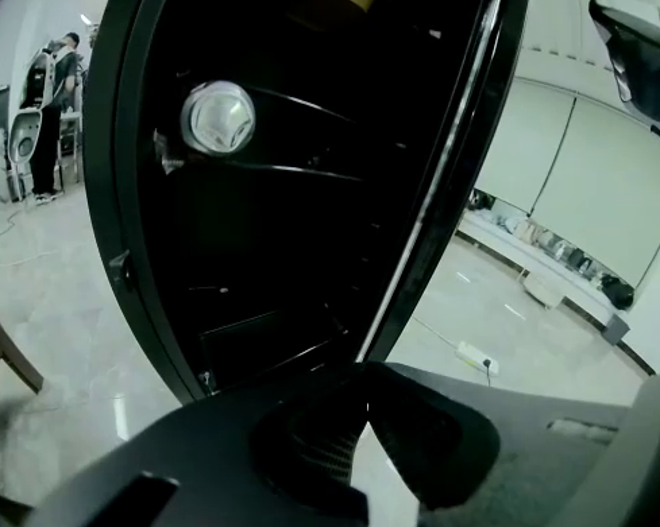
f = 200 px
Q: Depth to the surface at [539, 104], please.
A: ~1.40 m
Q: Is the surface at [524, 220] nearer than 4.1 m to the camera or not? (yes/no)
A: yes
Q: Estimate, in the real 3D scene, the distance from the surface at [524, 220] to the surface at [539, 104].
A: ~1.79 m
Q: Quick check: how far is the surface at [508, 130] from the surface at [564, 268]?
A: ~2.18 m
Q: Measured from the camera, is the surface at [564, 268] farther than the surface at [508, 130]? (yes/no)
A: no
Q: What is the distance between the camera and the surface at [516, 90]?
A: ~1.58 m
Q: What's the range from the camera to the surface at [556, 224]?
A: ~1.67 m
